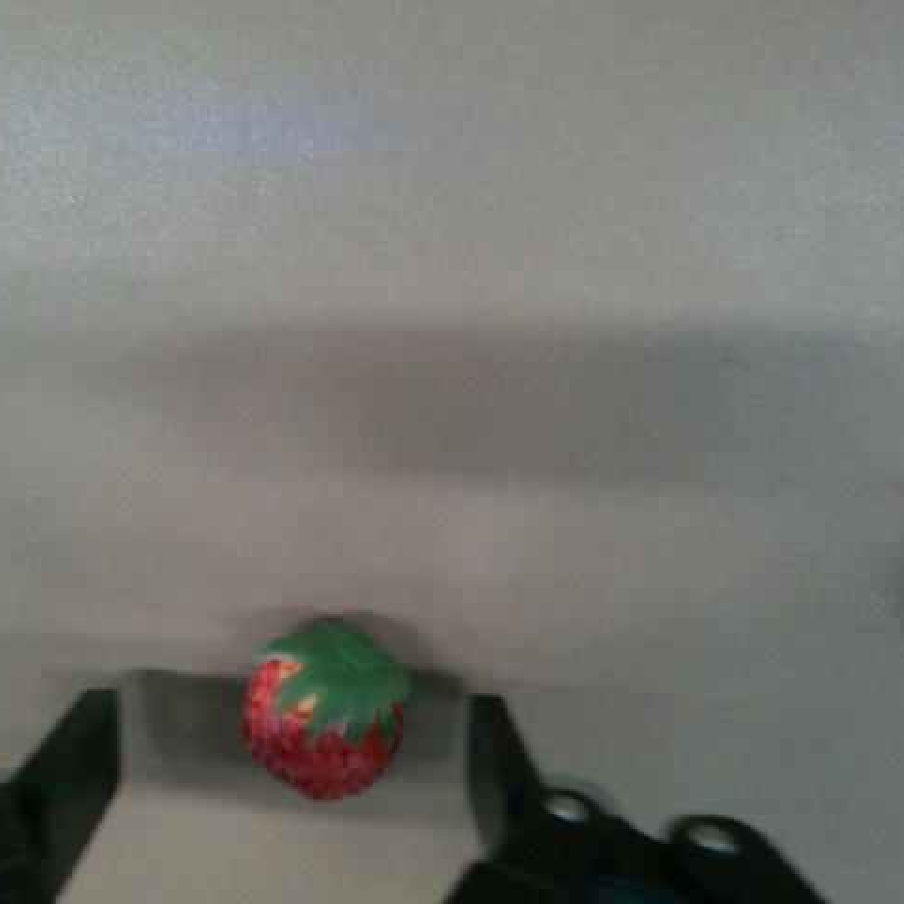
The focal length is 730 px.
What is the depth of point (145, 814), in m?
0.167
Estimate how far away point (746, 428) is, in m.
0.138
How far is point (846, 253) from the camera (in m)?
0.130
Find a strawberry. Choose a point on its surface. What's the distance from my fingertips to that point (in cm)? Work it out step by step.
Where the fingertips would meet: at (299, 720), depth ~ 16.4 cm
Strawberry: at (328, 692), depth ~ 13.5 cm
Forward = object depth - fingertip depth = 13.5 - 16.4 = -2.9 cm
Right of the fingertips ~ 0.7 cm
Down from the fingertips ~ -1.6 cm
Total distance = sqrt(forward**2 + right**2 + down**2) = sqrt((-2.9)**2 + 0.7**2 + (-1.6)**2) = 3.4 cm
